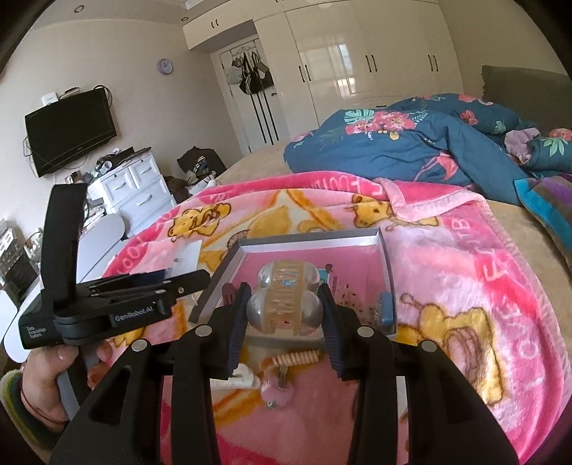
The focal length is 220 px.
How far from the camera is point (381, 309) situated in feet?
0.82

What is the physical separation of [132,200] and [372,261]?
1.55 metres

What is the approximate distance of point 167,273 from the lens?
205 mm

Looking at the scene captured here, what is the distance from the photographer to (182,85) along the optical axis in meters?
2.05

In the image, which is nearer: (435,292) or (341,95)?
(435,292)

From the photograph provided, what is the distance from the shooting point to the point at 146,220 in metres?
1.37

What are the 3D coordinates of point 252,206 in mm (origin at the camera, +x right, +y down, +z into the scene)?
(-98, -87, 676)

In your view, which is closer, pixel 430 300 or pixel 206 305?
pixel 430 300

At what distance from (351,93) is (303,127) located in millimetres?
745

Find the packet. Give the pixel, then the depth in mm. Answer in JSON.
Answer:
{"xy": [188, 259], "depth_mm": 210}

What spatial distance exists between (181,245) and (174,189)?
4.160 feet

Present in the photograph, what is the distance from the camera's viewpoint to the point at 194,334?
0.229 feet

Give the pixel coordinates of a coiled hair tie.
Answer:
(295,358)

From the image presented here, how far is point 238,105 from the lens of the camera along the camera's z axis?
9.789ft

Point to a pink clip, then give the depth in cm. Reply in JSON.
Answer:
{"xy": [277, 396], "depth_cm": 19.7}

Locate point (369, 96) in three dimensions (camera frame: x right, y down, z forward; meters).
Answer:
(0.985, -1.603, 2.035)

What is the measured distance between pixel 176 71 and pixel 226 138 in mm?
1330

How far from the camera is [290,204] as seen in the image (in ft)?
2.05

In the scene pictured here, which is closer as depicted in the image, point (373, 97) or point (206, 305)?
point (206, 305)

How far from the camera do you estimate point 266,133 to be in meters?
3.21
